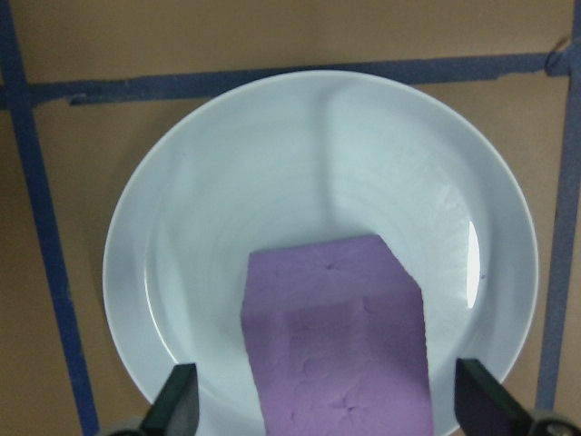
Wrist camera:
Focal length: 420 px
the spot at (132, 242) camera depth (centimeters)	18.4
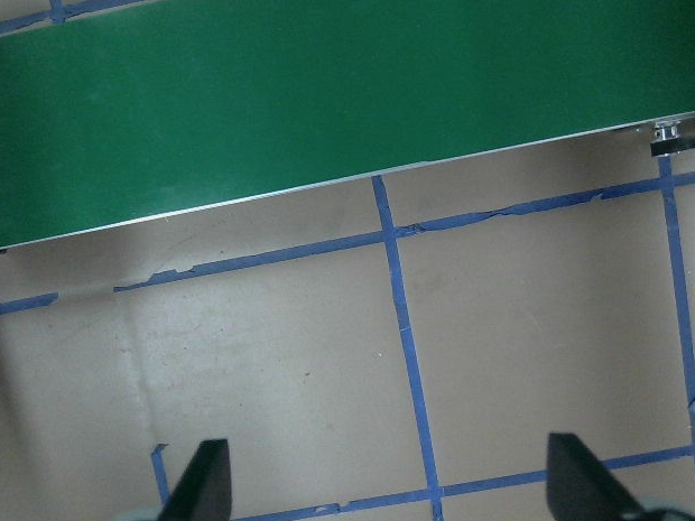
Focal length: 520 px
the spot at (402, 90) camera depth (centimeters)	37.0
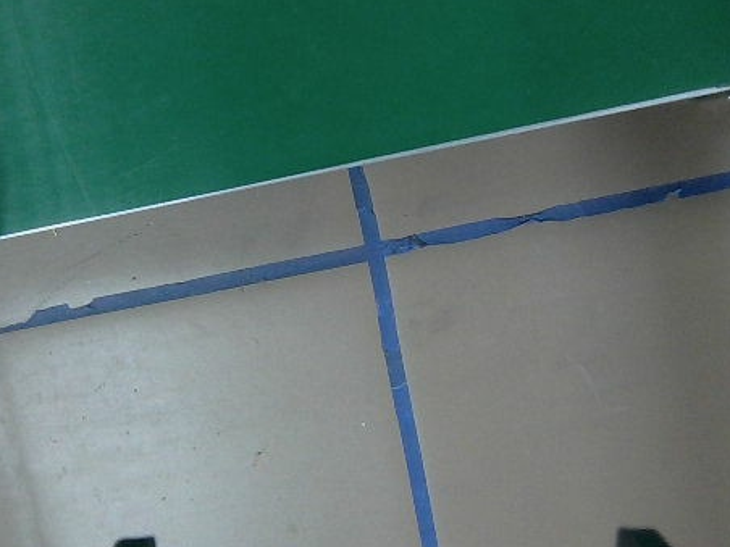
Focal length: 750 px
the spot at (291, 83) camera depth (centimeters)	37.3
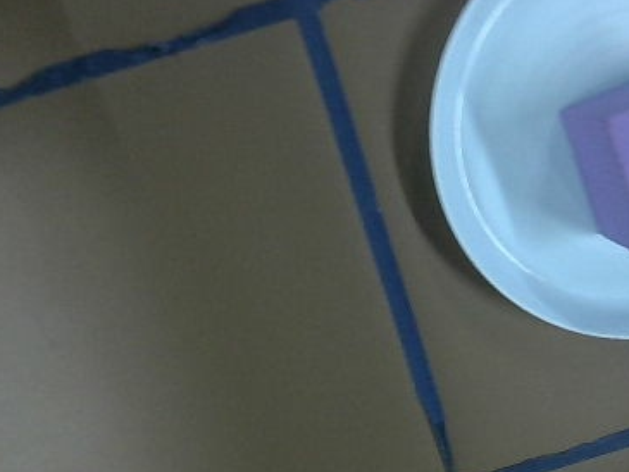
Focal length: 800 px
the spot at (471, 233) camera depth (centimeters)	35.0
